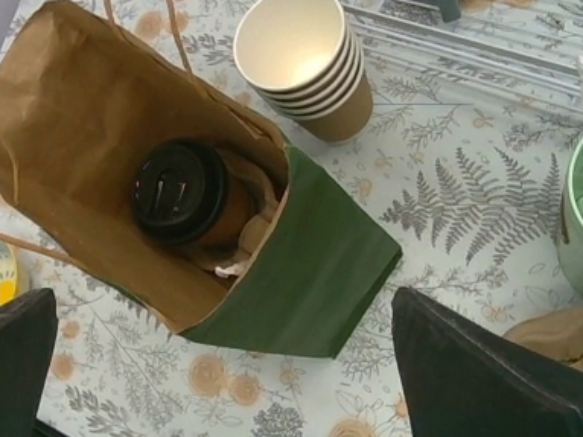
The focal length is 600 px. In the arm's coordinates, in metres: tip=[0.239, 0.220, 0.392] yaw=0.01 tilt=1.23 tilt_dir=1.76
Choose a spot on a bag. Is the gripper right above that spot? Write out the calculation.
Bag: at (79, 99)
Going straight down, the gripper lands at: (445, 382)
Offset right in the image ~ -0.203 m
Offset up in the image ~ 0.194 m
Image right, in the arm's axes = (cos(yaw), sin(yaw)) = (cos(0.01), sin(0.01)) = (1.000, 0.010)
Image up, in the arm's axes = (-sin(yaw), cos(yaw)) = (-0.010, 1.000)
Move = offset right * image right + offset up * image up = -0.203 * (1.000, 0.010) + 0.194 * (-0.010, 1.000) = (-0.205, 0.192) m
Target = tip + move = (0.239, 0.220) + (-0.205, 0.192) = (0.034, 0.412) m
Length of the move = sqrt((-0.205)**2 + 0.192**2) = 0.281 m
Lined up (within 0.02 m)? 0.281 >= 0.02, so no
